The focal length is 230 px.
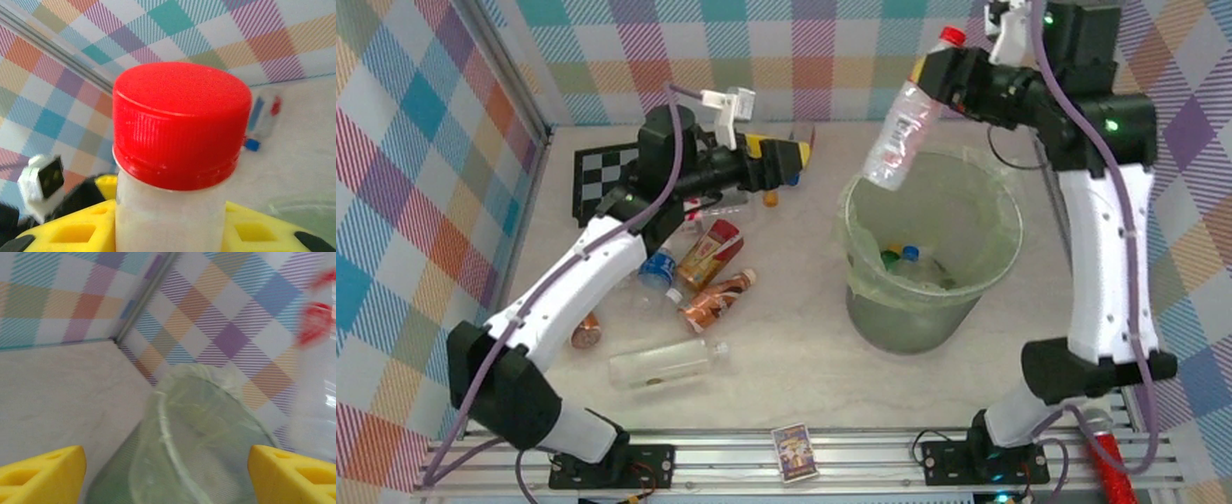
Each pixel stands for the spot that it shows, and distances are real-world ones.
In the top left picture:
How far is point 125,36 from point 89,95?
350 millimetres

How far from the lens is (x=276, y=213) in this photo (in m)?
0.490

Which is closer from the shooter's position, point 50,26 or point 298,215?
point 298,215

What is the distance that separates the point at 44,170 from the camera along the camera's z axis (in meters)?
0.258

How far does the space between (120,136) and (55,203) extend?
0.282 meters

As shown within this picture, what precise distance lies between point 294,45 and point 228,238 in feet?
1.867

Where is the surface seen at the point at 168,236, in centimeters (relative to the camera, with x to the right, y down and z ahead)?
(0.0, 2.7, 5.6)

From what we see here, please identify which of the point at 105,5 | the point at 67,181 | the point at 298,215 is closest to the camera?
the point at 298,215

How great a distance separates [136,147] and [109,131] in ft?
3.121

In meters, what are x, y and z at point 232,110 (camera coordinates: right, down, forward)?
(0.014, -0.003, 0.050)

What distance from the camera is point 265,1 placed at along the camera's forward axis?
0.440 meters

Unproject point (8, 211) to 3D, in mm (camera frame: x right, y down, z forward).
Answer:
(-208, 112, 284)

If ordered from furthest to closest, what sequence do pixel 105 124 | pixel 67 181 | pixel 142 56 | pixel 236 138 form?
pixel 105 124 → pixel 67 181 → pixel 142 56 → pixel 236 138

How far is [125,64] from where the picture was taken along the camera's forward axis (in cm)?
78.6

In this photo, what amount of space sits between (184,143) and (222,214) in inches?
1.10

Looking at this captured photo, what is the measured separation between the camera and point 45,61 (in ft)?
2.563

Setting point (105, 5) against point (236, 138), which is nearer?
point (236, 138)

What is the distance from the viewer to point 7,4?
0.656 metres

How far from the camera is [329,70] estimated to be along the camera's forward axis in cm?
55.5

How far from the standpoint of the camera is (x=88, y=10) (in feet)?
1.927

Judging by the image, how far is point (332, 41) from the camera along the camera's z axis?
18.92 inches

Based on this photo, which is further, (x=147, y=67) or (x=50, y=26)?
(x=50, y=26)

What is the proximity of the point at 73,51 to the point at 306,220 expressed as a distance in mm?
839
